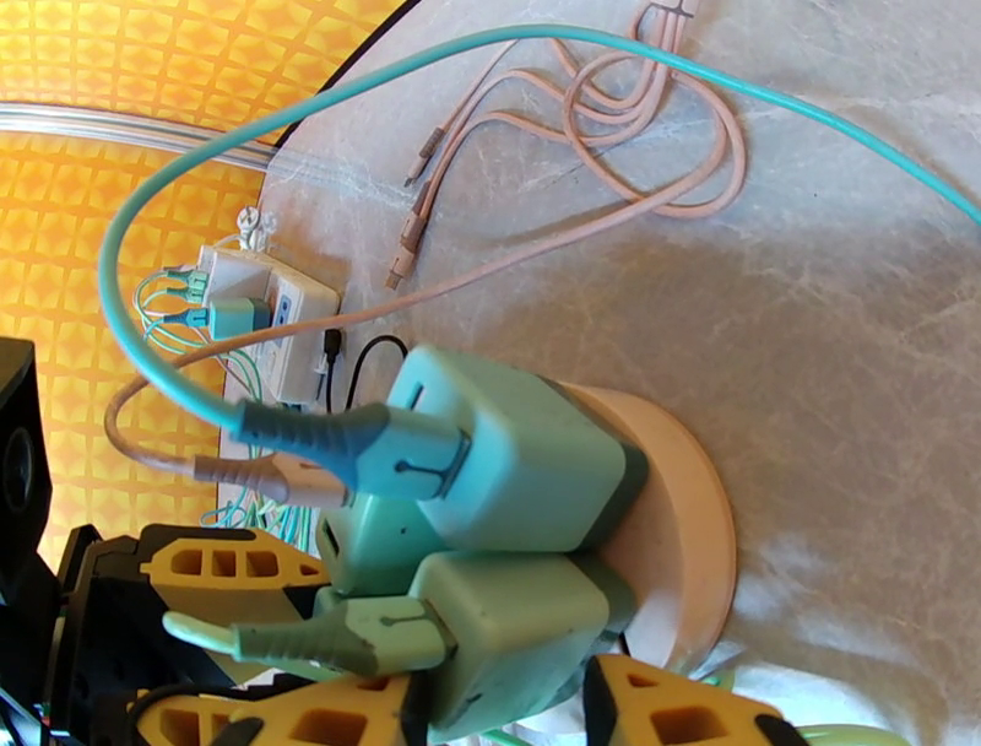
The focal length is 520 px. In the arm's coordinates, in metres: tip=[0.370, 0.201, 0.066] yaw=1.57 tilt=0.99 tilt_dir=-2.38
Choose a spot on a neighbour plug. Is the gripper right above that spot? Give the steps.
Neighbour plug: pixel (527, 627)
Spot straight below the gripper: (517, 658)
Gap right in the picture ≈ 0.007 m
Gap up in the picture ≈ 0.009 m
Picture right, in the arm's axes = (cos(yaw), sin(yaw)) = (cos(1.57), sin(1.57)) = (0.001, 1.000)
Picture up, in the arm's axes = (-sin(yaw), cos(yaw)) = (-1.000, 0.001)
Move = gap right × picture right + gap up × picture up = 0.007 × (0.001, 1.000) + 0.009 × (-1.000, 0.001) = (-0.009, 0.007) m
Target = tip + move = (0.370, 0.201) + (-0.009, 0.007) = (0.361, 0.208) m
Length of the move = √((-0.009)² + 0.007²) = 0.011 m
Lined up (within 0.02 m)? 0.011 < 0.02, so yes
